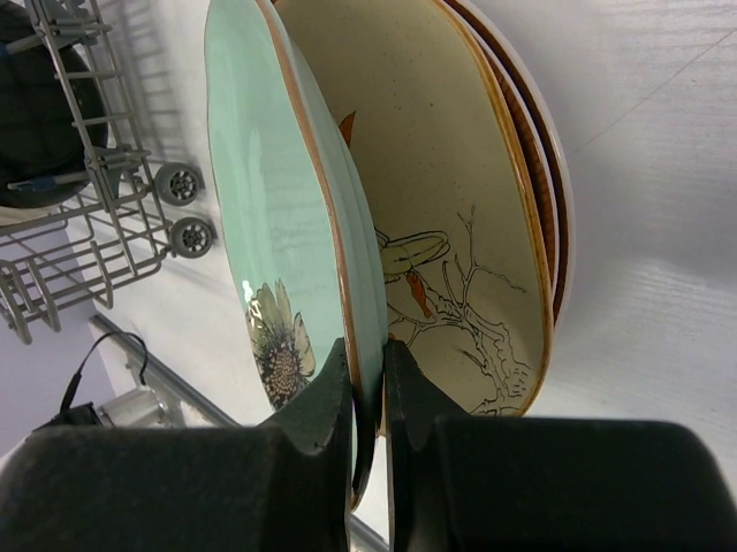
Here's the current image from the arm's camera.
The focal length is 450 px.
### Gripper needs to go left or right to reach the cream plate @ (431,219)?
right

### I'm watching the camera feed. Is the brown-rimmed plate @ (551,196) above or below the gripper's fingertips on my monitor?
above

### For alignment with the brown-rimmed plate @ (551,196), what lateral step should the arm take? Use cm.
5.2 to the right

